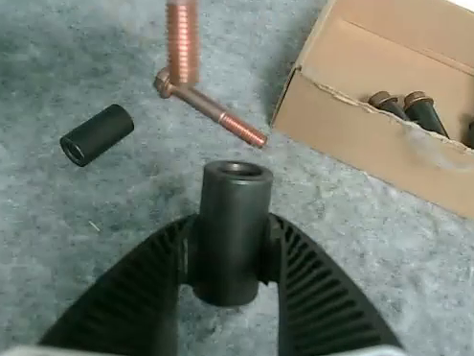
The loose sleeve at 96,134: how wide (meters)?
0.018 m
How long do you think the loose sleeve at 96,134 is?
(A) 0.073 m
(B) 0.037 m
(B) 0.037 m
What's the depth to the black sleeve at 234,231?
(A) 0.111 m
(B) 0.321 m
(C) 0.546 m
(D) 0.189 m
(A) 0.111 m
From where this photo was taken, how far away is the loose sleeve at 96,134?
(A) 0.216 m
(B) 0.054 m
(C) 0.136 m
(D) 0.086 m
(A) 0.216 m
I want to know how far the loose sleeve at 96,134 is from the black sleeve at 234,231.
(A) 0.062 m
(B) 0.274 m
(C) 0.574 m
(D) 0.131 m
(D) 0.131 m
